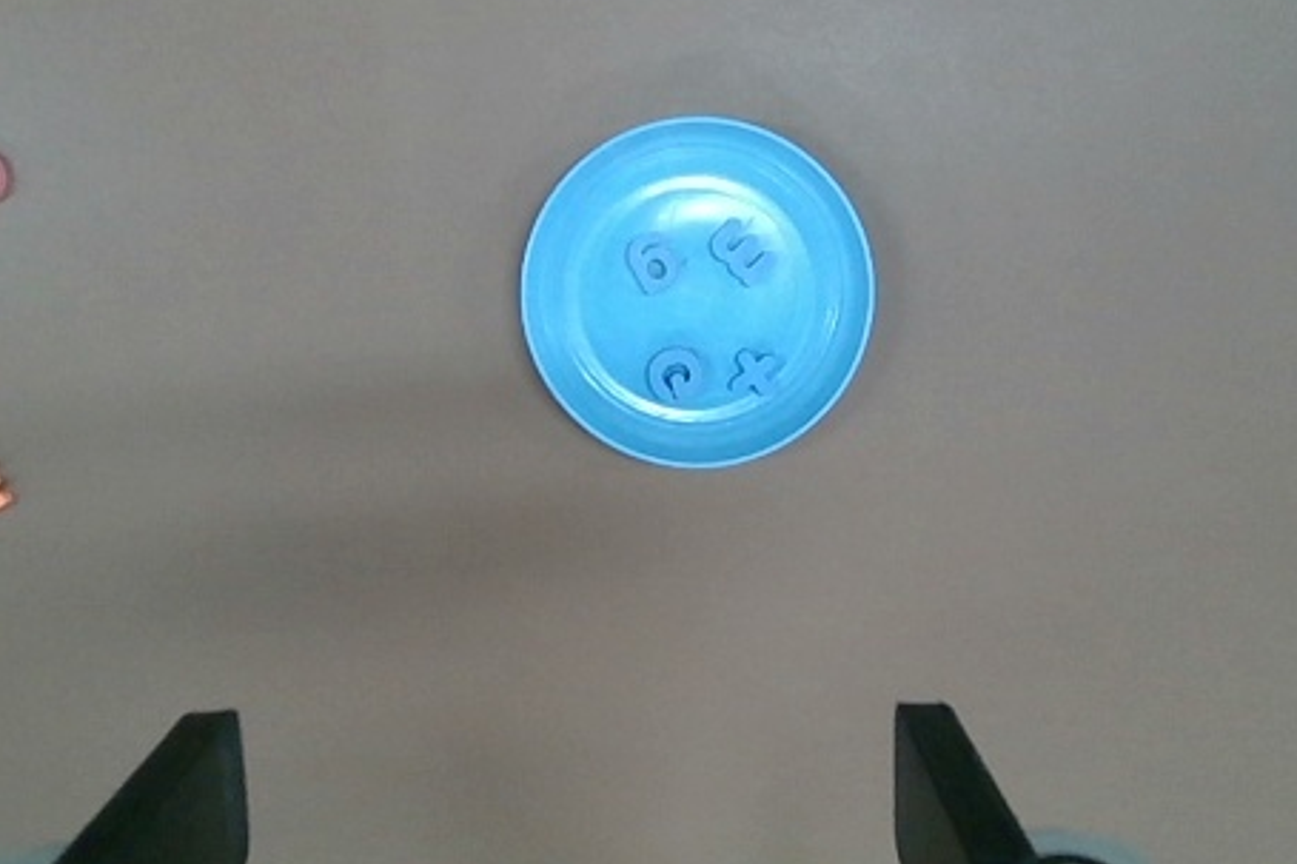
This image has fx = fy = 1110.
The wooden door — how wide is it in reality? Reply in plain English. I'd need a view that shows the wooden door, and this one doesn't.
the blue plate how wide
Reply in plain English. The real width of the blue plate is roughly 19.9 cm.
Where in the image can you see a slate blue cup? I can't find the slate blue cup in this picture.
